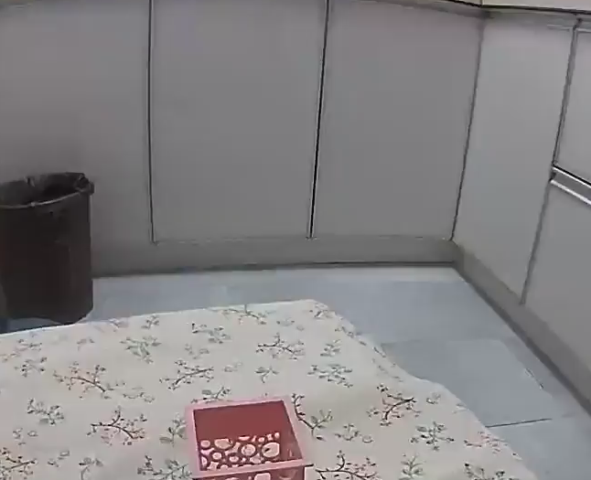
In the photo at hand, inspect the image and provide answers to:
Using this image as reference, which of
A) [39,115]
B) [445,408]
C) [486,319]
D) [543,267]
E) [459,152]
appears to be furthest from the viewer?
[459,152]

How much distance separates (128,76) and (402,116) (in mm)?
673

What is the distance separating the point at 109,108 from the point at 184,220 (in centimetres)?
34.2

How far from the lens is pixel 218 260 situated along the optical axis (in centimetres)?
145.7

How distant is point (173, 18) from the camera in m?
1.211

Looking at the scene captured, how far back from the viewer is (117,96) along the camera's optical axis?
1.250 meters

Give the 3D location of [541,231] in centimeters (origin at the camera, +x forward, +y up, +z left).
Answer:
(114.0, 3.4, -52.6)

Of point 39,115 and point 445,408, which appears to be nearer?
point 445,408

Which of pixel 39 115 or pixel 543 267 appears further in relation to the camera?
pixel 39 115

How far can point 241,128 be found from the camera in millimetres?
1339

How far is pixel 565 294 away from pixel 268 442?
2.802ft

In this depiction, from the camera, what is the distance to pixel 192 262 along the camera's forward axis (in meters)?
1.446

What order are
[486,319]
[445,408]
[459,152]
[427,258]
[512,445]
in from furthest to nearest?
[427,258], [459,152], [486,319], [512,445], [445,408]

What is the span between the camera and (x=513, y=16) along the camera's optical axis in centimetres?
119.5

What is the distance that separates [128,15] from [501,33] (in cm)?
86.9

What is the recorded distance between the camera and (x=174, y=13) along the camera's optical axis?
1.205 meters

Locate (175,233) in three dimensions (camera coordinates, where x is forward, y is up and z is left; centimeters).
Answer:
(140.7, 2.1, 30.2)

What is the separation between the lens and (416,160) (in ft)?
4.762

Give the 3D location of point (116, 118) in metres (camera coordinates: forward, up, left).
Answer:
(1.269, 0.299, 0.416)

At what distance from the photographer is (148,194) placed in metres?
1.356

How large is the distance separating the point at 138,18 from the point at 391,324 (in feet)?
3.000

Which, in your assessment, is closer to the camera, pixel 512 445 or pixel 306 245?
pixel 512 445

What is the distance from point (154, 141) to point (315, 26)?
1.524ft
